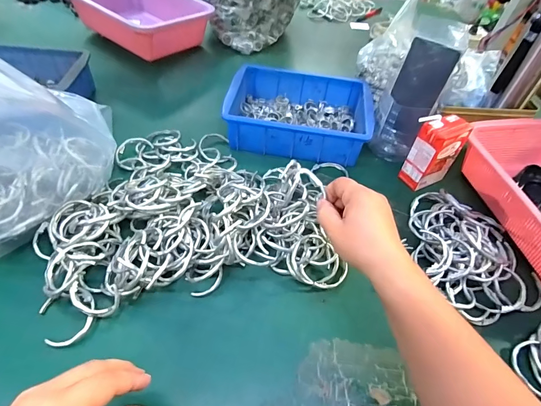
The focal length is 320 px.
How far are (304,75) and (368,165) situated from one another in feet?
0.69

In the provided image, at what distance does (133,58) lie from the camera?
2.391 feet

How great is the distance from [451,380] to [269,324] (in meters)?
0.18

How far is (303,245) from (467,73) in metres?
0.52

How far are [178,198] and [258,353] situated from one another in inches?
8.24

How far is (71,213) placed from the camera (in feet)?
1.35

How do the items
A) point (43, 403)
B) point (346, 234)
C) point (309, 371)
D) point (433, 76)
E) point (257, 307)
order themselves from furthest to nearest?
point (433, 76)
point (257, 307)
point (309, 371)
point (346, 234)
point (43, 403)

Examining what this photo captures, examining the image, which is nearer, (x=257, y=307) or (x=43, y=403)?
(x=43, y=403)

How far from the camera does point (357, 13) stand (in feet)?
3.14

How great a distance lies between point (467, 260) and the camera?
0.40m

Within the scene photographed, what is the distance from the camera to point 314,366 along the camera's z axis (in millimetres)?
347

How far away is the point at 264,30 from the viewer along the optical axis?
0.77 metres

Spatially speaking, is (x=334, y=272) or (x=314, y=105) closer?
(x=334, y=272)

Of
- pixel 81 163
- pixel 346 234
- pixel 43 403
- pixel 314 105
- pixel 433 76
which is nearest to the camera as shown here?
pixel 43 403

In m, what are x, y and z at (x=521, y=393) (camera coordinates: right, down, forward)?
(0.193, 0.147, 0.248)

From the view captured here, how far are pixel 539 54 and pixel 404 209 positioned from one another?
36.2 centimetres

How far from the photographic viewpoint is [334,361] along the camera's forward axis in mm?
351

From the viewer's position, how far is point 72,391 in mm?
213

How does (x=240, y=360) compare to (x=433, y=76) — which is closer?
(x=240, y=360)

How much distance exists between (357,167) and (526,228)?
9.90 inches

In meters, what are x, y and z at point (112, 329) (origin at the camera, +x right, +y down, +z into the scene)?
(-0.177, 0.141, 0.360)

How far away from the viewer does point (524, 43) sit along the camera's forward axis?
0.54 meters

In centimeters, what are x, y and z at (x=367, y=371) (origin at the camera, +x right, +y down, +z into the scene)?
(10.4, 18.1, 34.7)
